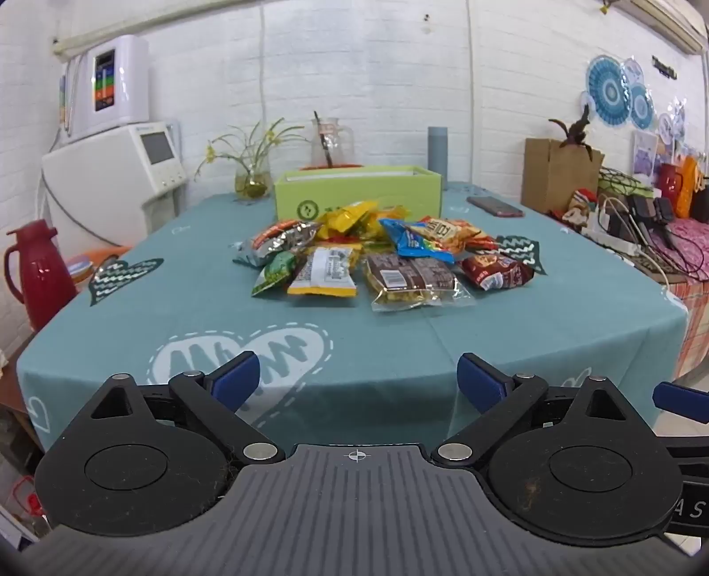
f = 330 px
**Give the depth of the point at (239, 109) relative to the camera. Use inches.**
34.7

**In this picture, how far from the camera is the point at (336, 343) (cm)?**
27.9

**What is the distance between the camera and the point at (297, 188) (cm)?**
51.0

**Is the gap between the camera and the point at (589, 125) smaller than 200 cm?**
yes

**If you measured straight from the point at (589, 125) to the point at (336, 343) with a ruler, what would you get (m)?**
1.352

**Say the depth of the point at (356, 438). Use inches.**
9.7

